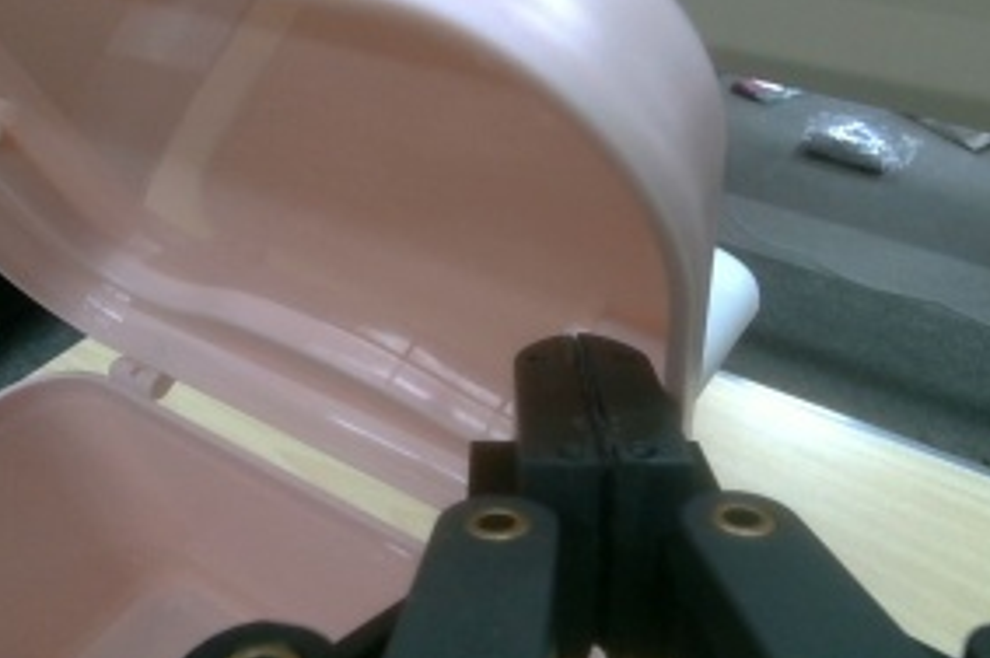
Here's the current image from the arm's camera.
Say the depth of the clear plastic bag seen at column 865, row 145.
Roughly 1835 mm.

